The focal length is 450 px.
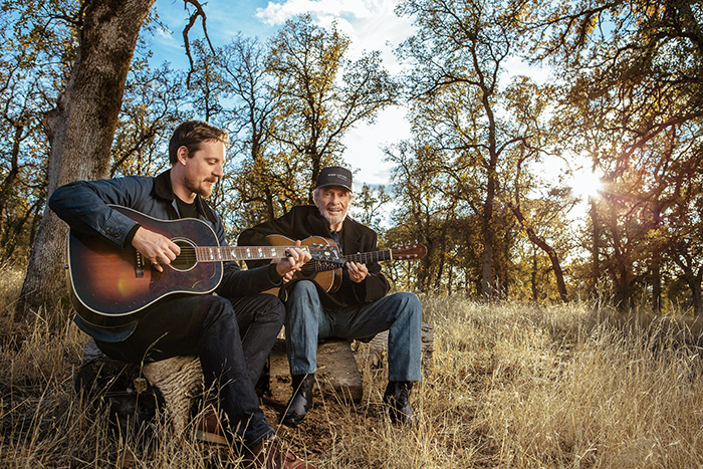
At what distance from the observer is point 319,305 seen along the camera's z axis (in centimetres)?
332

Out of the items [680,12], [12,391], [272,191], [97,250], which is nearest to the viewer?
[97,250]

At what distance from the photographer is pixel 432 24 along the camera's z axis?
711 inches

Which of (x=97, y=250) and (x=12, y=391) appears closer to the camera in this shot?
(x=97, y=250)

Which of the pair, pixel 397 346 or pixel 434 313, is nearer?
pixel 397 346

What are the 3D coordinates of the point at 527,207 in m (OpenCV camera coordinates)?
(6.41, -0.99, 16.36)

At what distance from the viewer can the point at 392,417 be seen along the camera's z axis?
3.11 metres

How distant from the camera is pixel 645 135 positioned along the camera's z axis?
8.10 meters

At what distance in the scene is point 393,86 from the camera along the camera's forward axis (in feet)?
60.3

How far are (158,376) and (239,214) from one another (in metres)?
18.4

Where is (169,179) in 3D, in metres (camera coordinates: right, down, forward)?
(-1.21, -0.37, 2.98)

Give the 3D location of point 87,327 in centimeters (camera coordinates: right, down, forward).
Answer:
(-149, 53, 254)

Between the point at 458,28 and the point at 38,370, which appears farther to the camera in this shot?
the point at 458,28

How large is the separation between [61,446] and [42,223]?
326 centimetres

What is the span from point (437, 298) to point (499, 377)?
653 cm

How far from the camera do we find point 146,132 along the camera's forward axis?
1870cm

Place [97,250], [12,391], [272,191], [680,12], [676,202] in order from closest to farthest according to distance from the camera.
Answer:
[97,250], [12,391], [680,12], [676,202], [272,191]

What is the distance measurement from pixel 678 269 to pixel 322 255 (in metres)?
23.7

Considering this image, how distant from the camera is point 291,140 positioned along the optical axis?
1808 centimetres

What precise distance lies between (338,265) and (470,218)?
17352 millimetres

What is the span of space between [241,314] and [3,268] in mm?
5397

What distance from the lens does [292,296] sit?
10.4ft

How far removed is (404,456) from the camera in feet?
7.82
